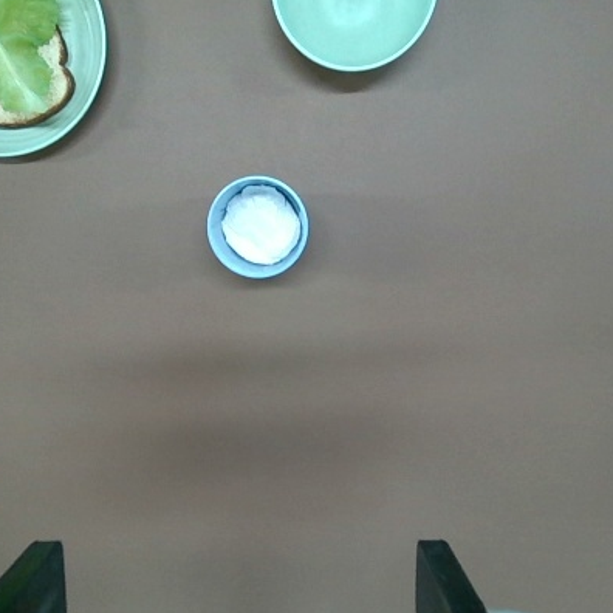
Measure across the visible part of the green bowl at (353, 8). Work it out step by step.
Real size ≈ 13.2 cm
Opposite edges: (274, 10), (432, 10)
Size in pixels = 432 − 274 = 158 px
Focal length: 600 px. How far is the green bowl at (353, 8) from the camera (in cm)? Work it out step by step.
Depth = focal length × real size / size in pixels = 600 × 13.2 / 158 = 50.1 cm
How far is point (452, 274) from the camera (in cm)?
58.1
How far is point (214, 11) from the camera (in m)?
0.532
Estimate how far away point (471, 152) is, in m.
0.557
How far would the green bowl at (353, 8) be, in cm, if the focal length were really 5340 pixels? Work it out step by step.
Depth = focal length × real size / size in pixels = 5340 × 13.2 / 158 = 446.1 cm
